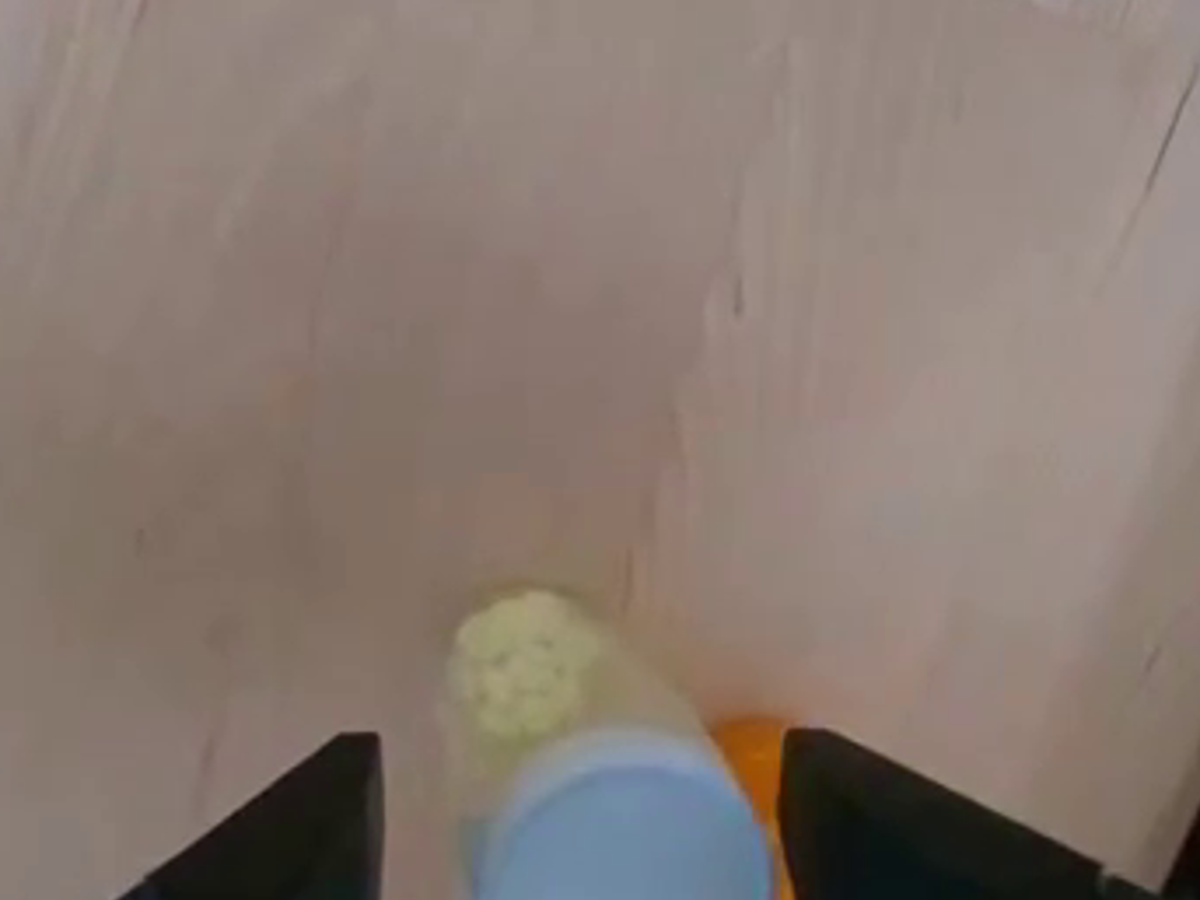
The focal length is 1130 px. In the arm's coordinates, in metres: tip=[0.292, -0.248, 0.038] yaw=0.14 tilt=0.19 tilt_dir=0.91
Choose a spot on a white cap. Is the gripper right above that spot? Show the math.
White cap: pixel (624, 873)
Where the gripper would land: (579, 798)
Gap right in the picture ≈ 0.002 m
Gap up in the picture ≈ -0.003 m
Picture right, in the arm's axes = (cos(yaw), sin(yaw)) = (cos(0.14), sin(0.14)) = (0.990, 0.140)
Picture up, in the arm's axes = (-sin(yaw), cos(yaw)) = (-0.140, 0.990)
Move = gap right × picture right + gap up × picture up = 0.002 × (0.990, 0.140) + (-0.003) × (-0.140, 0.990) = (0.002, -0.003) m
Target = tip + move = (0.292, -0.248) + (0.002, -0.003) = (0.294, -0.251) m
Distance to move = √(0.002² + (-0.003)²) = 0.004 m
Lined up (within 0.02 m)? 0.004 < 0.02, so yes
